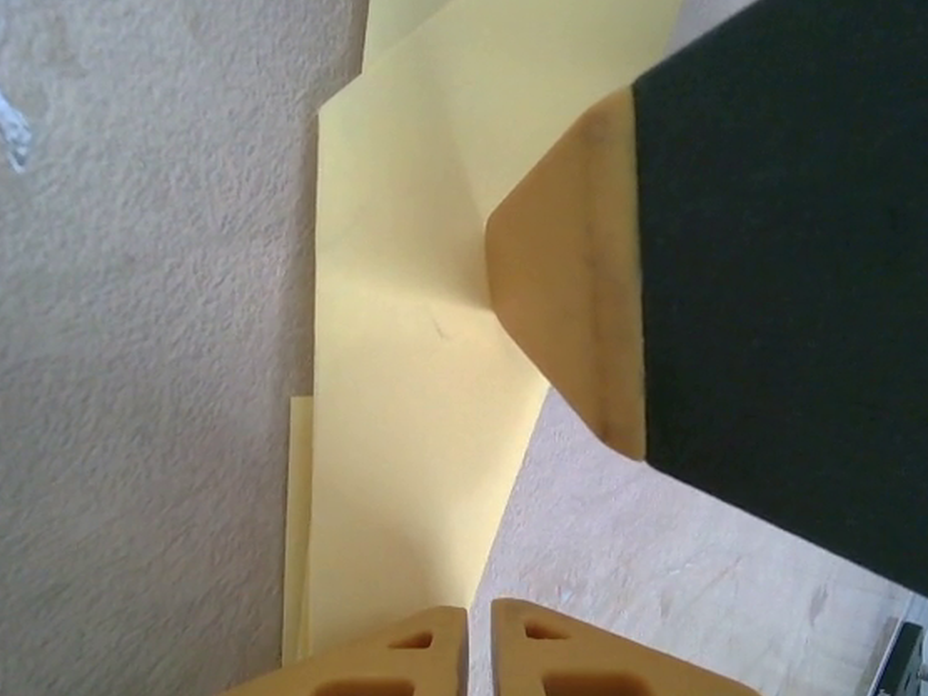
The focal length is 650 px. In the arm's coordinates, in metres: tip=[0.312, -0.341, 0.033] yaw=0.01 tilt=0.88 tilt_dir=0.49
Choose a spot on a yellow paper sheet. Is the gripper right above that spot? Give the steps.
Yellow paper sheet: at (429, 396)
Where the gripper would land: (410, 601)
Offset right in the picture ≈ 0.002 m
Offset up in the picture ≈ 0.032 m
Picture right, in the arm's axes = (cos(yaw), sin(yaw)) = (cos(0.01), sin(0.01)) = (1.000, 0.010)
Picture up, in the arm's axes = (-sin(yaw), cos(yaw)) = (-0.010, 1.000)
Move = offset right * picture right + offset up * picture up = 0.002 * (1.000, 0.010) + 0.032 * (-0.010, 1.000) = (0.002, 0.032) m
Target = tip + move = (0.312, -0.341) + (0.002, 0.032) = (0.314, -0.309) m
Distance to move = sqrt(0.002^2 + 0.032^2) = 0.032 m
Lined up (within 0.02 m)? 0.032 >= 0.02, so no
